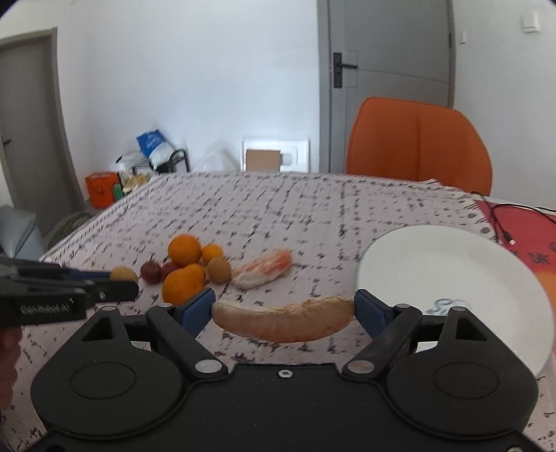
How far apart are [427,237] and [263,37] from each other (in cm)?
166.6

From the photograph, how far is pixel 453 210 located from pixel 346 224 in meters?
0.20

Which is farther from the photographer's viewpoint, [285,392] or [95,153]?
[95,153]

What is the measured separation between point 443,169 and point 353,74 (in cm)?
102.6

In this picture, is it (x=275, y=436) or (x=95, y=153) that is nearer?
(x=275, y=436)

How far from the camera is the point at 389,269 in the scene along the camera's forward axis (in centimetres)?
23.2

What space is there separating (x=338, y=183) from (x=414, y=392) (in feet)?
1.46

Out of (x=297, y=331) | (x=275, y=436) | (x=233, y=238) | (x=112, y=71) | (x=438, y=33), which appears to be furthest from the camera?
(x=112, y=71)

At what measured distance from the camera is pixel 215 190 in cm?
45.9

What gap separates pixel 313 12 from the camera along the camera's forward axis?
1180mm

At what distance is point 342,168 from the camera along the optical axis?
5.535 feet

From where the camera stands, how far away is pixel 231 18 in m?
1.27

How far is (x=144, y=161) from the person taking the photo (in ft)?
5.87

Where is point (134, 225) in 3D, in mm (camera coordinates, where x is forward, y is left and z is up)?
(361, 240, 7)

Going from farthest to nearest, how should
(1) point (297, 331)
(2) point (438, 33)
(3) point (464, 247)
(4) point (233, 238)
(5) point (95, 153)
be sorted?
(5) point (95, 153)
(2) point (438, 33)
(4) point (233, 238)
(3) point (464, 247)
(1) point (297, 331)

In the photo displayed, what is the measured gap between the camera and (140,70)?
1.54 metres

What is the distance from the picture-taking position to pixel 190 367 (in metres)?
0.05

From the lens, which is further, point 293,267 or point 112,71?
point 112,71

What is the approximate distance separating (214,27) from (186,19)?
0.26 metres

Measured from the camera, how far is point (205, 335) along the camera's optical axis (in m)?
0.20

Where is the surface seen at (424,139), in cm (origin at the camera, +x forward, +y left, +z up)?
(66.7, -41.7, 27.1)

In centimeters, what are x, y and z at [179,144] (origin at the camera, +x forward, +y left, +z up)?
(182.5, 83.0, 66.6)

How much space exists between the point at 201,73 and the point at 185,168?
744 mm
